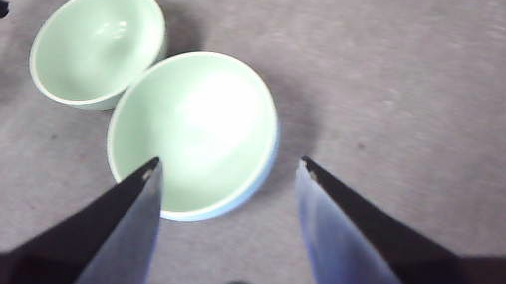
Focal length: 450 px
How far does the TCP still need to travel forward to reach the level of the lone bowl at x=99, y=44?
[A] 149 centimeters
[B] 301 centimeters
[C] 74 centimeters
[D] 36 centimeters
Answer:
[D]
is the gripper right of the lone bowl
[A] No
[B] Yes
Answer:
[B]
